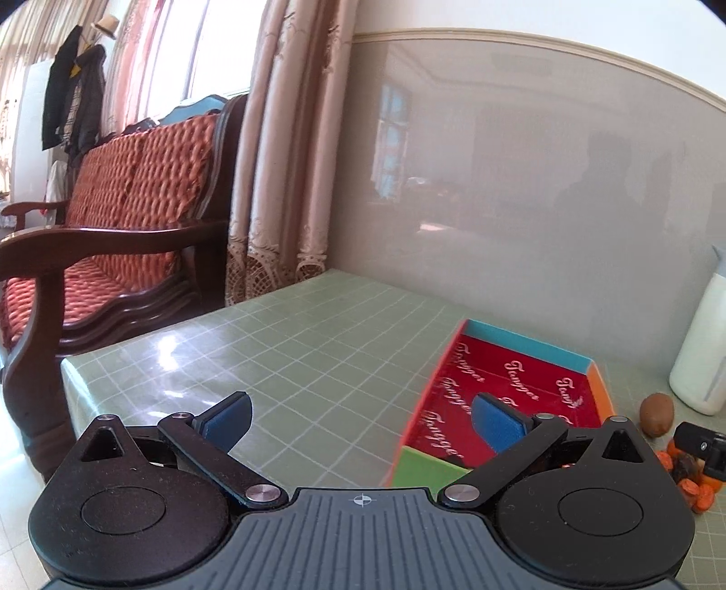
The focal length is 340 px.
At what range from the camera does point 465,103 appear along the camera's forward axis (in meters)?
0.507

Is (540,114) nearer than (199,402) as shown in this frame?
No

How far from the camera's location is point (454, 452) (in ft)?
0.803

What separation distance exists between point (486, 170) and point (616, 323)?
0.352m

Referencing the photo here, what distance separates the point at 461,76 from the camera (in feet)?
1.616

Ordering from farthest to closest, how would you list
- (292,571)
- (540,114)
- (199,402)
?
(540,114)
(199,402)
(292,571)

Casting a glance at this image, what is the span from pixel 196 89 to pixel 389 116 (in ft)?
3.083

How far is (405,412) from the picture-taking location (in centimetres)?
28.9

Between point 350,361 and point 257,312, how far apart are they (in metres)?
0.149

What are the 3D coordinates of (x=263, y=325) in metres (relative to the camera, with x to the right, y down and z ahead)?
(-0.119, 0.014, 0.397)

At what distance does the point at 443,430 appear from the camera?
0.878 ft

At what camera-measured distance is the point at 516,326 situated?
562mm

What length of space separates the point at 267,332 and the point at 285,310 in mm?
70

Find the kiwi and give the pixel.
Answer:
(657, 414)

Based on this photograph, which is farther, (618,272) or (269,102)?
(269,102)

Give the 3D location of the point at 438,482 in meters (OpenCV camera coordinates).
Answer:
(0.042, 0.093, 0.167)

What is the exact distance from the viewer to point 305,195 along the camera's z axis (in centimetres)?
63.6

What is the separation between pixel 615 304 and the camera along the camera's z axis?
46.1 centimetres
